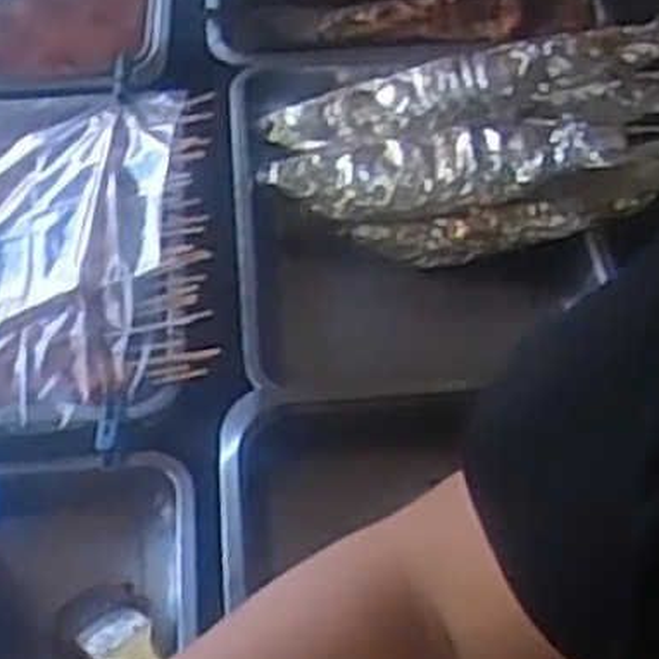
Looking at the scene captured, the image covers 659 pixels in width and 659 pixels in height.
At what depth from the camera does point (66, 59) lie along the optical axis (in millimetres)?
1252

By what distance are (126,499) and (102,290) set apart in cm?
16.1

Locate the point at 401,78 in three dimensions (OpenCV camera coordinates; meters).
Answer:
(0.065, -0.229, 1.078)

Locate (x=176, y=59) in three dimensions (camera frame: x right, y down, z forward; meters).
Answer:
(-0.147, -0.260, 1.119)

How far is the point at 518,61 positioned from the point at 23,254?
47.1cm

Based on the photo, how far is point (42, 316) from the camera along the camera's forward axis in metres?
0.887

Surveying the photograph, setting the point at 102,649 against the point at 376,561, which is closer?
the point at 376,561

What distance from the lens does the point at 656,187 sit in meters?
0.991

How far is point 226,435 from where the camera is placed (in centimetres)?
86.4

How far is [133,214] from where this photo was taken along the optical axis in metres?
0.939

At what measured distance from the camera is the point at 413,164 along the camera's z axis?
3.310ft

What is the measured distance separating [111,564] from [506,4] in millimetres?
711

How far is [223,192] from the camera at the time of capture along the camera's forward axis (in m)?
1.003

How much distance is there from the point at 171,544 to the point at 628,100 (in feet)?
1.806

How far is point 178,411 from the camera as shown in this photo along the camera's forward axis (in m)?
0.868

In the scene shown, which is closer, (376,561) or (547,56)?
(376,561)

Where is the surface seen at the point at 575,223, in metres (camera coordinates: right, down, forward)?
(0.203, -0.088, 0.994)

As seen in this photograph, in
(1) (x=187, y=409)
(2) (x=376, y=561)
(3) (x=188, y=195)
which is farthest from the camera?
(3) (x=188, y=195)

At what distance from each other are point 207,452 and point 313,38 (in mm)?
531

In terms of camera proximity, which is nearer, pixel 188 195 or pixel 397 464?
pixel 397 464

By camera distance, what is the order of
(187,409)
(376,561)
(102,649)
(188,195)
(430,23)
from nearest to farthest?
(376,561) < (102,649) < (187,409) < (188,195) < (430,23)

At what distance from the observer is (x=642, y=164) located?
988 millimetres

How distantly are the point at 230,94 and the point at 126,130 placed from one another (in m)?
0.123
